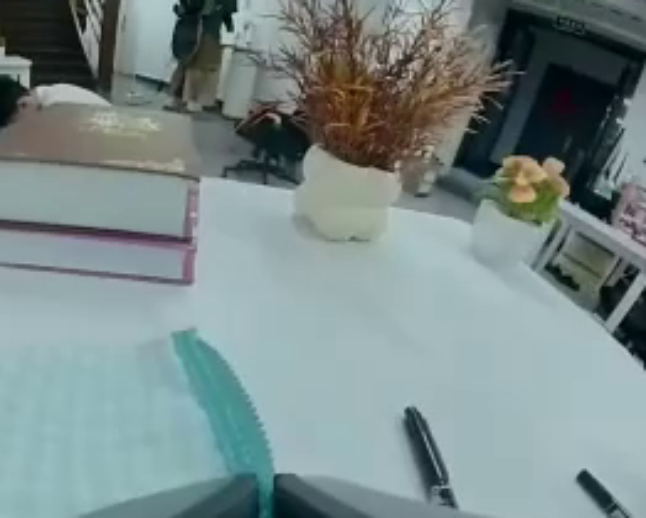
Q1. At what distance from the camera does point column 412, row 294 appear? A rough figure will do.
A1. 34 cm

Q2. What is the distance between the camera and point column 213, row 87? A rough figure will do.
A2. 357 cm

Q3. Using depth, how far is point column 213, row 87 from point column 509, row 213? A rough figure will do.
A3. 379 cm

